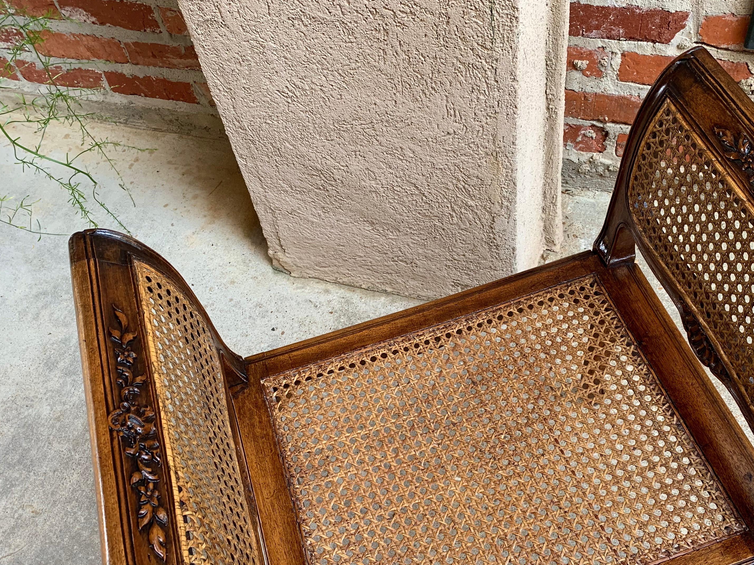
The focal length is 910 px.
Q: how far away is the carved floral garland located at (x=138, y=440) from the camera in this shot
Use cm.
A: 65.4 centimetres
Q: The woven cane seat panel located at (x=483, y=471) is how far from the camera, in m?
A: 0.837 metres
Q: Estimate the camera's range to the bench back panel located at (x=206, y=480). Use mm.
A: 713 millimetres
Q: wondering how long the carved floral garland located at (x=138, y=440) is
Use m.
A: 0.186 metres
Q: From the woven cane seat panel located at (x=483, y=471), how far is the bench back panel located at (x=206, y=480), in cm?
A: 25.7 centimetres
